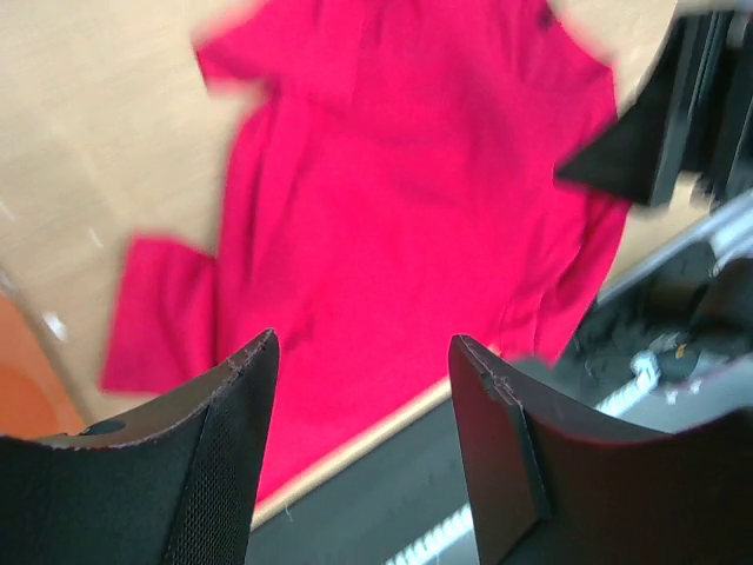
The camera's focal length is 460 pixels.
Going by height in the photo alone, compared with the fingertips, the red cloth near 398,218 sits higher.
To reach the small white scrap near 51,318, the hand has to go left.
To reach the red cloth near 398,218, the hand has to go right.
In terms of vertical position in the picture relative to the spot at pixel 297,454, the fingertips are further up.
